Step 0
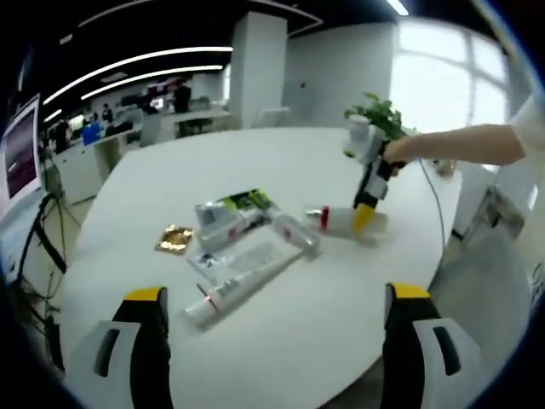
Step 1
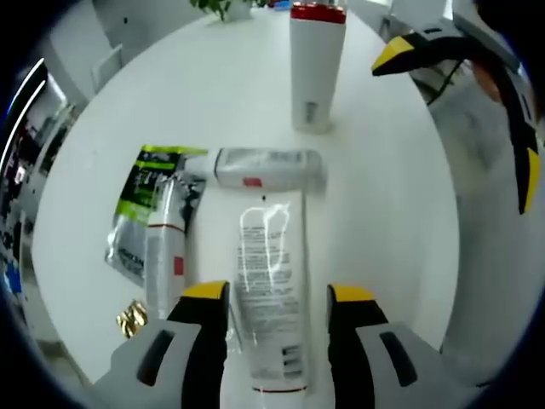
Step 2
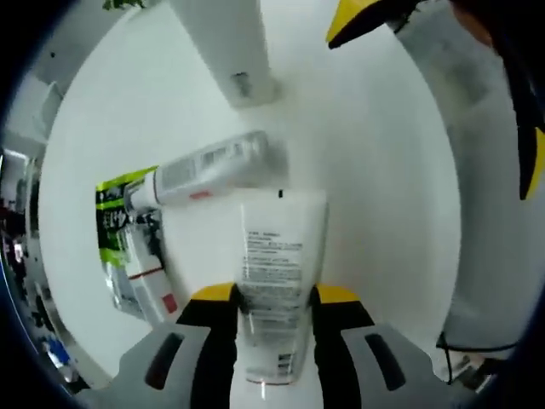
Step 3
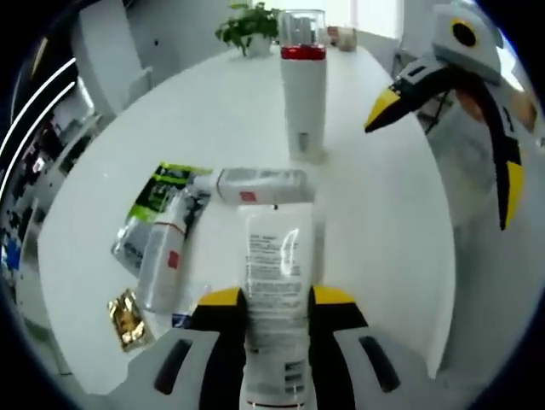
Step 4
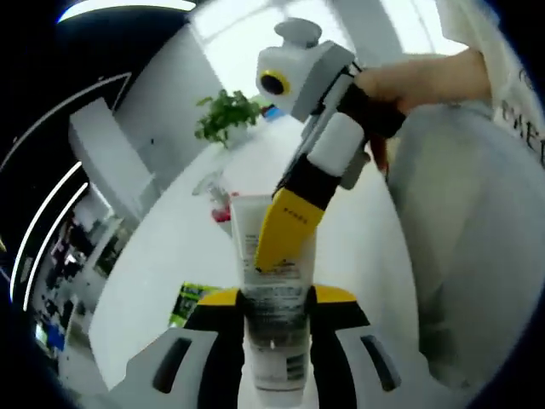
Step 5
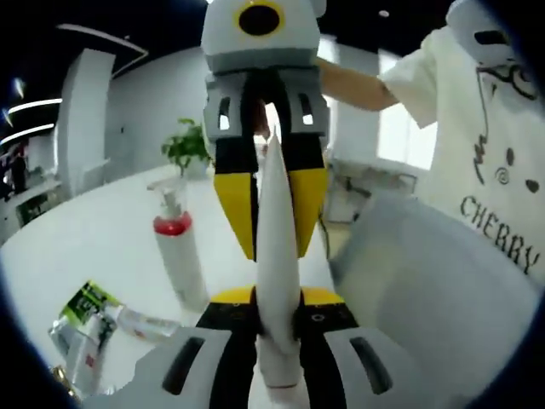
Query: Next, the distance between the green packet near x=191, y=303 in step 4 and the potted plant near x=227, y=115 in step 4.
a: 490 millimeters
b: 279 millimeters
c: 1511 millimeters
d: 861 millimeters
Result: d
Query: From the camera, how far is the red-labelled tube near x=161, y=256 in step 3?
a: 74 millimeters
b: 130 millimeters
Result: b
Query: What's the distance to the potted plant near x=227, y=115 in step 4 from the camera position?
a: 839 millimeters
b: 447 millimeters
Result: a
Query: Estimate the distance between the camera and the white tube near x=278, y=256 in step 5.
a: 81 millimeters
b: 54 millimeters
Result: a
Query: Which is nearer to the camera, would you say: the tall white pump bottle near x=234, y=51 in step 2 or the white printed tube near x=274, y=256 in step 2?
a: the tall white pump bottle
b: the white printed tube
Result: a
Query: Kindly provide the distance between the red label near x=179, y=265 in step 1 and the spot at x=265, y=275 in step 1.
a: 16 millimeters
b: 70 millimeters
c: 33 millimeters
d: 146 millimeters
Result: b
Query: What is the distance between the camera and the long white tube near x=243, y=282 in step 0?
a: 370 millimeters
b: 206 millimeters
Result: b
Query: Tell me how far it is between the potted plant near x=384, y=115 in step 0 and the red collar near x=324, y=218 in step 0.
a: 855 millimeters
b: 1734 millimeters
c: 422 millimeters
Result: a
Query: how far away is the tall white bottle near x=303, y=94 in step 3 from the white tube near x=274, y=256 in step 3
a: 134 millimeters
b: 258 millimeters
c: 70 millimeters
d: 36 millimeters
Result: a
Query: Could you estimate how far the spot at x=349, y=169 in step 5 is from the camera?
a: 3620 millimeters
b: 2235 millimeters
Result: b
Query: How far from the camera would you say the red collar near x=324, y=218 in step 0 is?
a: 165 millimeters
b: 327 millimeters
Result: b
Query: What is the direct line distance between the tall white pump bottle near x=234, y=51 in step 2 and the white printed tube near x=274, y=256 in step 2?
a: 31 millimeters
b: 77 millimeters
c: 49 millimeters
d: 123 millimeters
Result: d
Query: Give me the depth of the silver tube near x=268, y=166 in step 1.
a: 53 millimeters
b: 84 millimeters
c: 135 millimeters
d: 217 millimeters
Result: c
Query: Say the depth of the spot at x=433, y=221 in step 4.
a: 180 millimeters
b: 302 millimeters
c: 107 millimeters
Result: a
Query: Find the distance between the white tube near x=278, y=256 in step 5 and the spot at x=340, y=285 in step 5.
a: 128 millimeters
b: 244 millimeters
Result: b
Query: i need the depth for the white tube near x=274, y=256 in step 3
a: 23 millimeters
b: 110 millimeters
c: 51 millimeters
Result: b
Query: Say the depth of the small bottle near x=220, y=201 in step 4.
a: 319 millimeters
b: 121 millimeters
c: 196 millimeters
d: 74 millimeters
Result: c
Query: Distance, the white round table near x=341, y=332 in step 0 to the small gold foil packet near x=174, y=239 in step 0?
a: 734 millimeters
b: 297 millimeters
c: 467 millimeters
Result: b
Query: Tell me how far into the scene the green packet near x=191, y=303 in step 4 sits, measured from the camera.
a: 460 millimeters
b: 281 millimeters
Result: b
